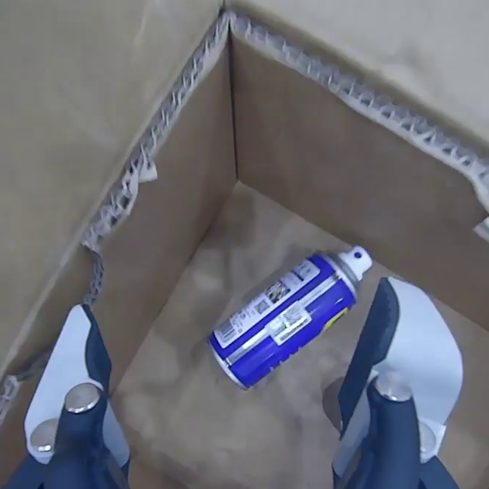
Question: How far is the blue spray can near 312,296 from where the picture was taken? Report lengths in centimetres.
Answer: Roughly 22.3 centimetres from the viewpoint.

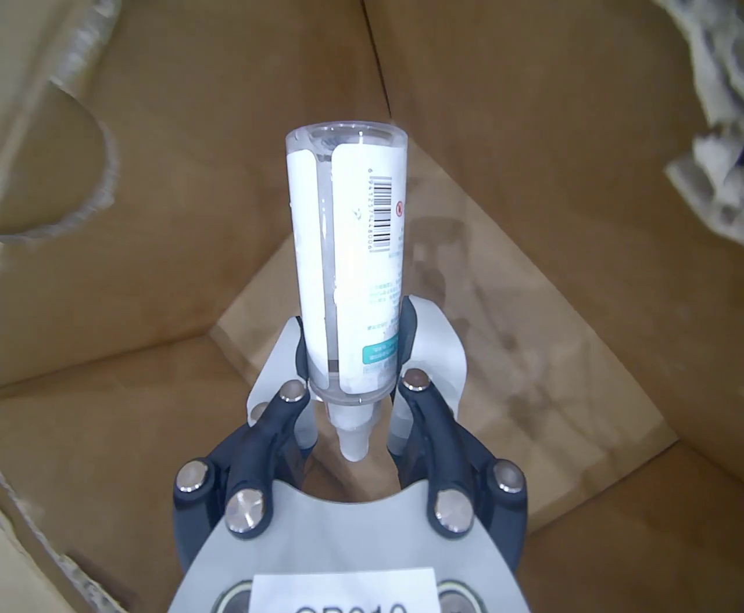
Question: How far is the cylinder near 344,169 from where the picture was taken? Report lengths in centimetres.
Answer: Roughly 7.7 centimetres from the viewpoint.

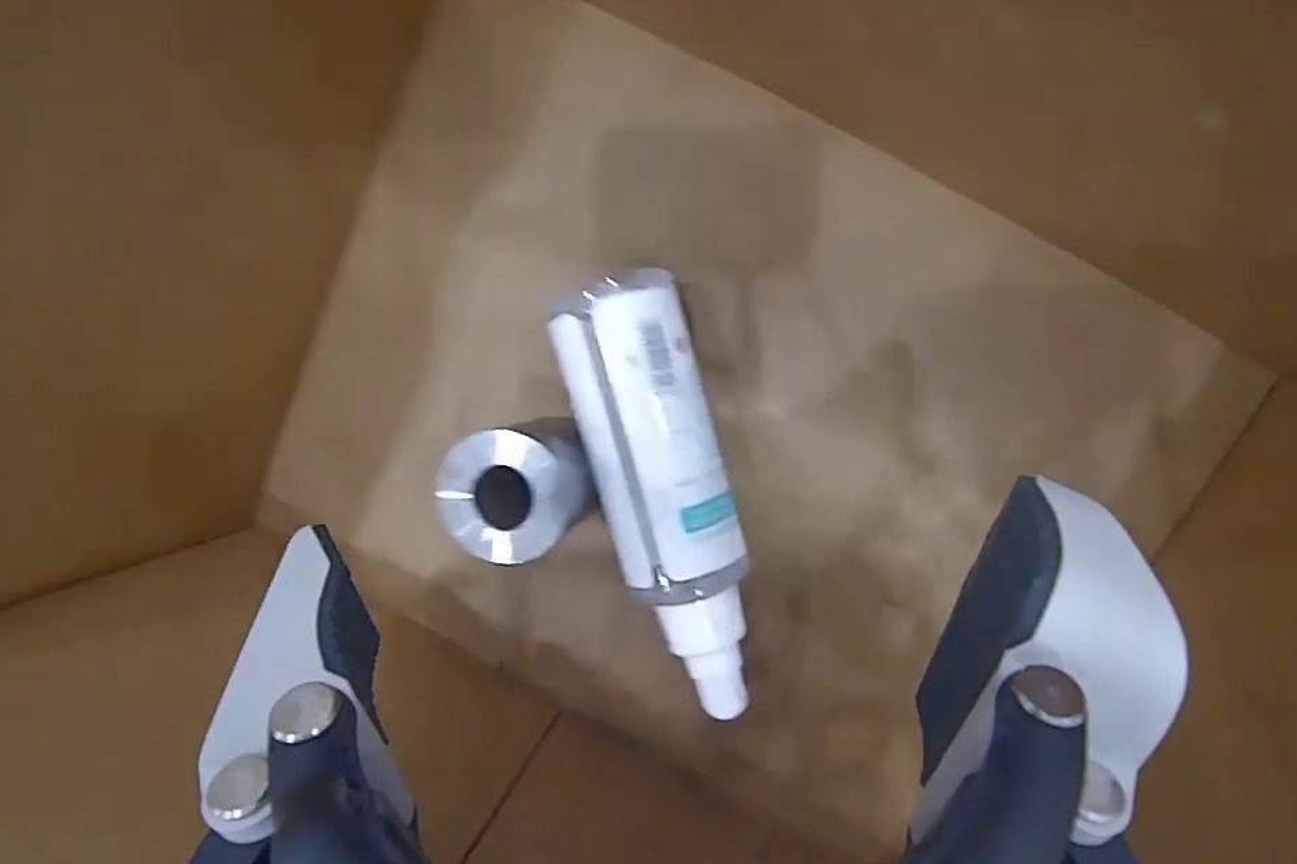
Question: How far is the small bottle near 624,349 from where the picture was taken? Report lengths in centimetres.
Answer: Roughly 19.1 centimetres from the viewpoint.

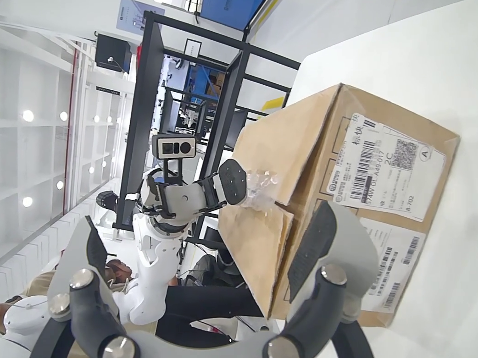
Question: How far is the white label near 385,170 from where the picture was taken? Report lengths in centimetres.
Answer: Roughly 22.1 centimetres from the viewpoint.

